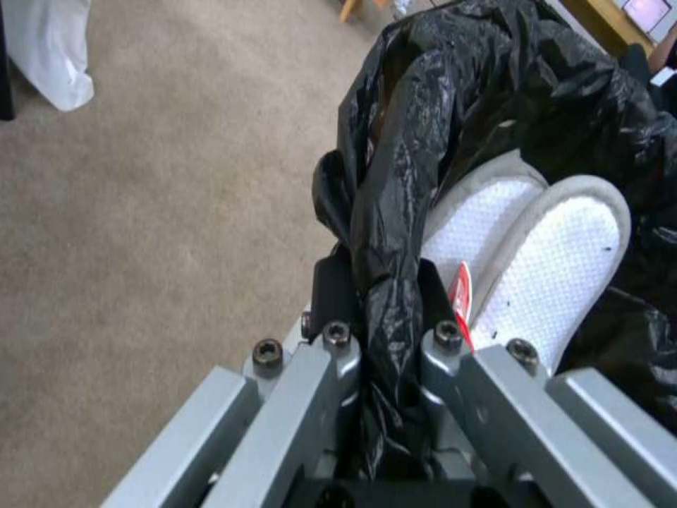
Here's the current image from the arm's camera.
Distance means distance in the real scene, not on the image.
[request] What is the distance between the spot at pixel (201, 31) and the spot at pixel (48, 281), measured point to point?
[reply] 725 mm.
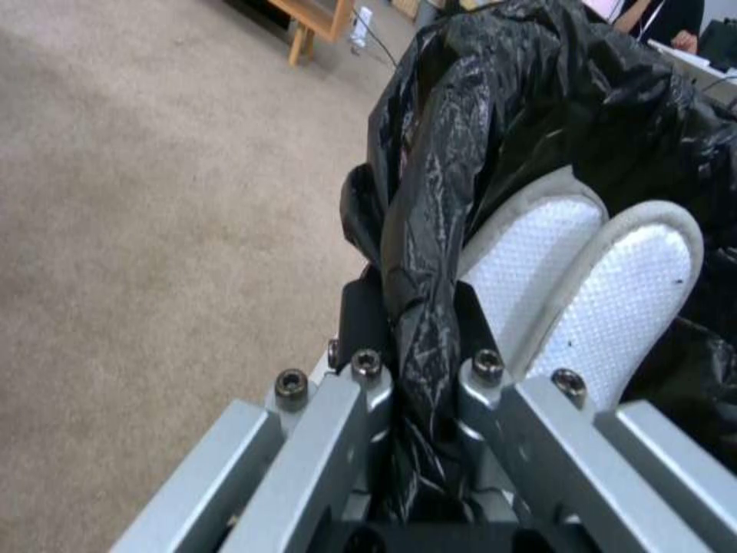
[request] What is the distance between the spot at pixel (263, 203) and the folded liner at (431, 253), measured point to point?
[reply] 901 mm.
